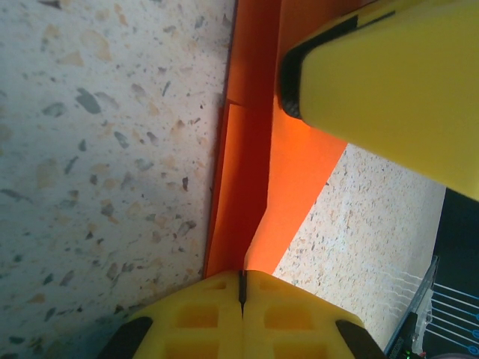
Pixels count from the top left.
Along where the gripper points, the separation between its tips and the paper at (251,187) is 0.3 in.
In the end effector frame, the vertical misalignment between the approach axis and the paper at (251,187) is 1.3 in up.
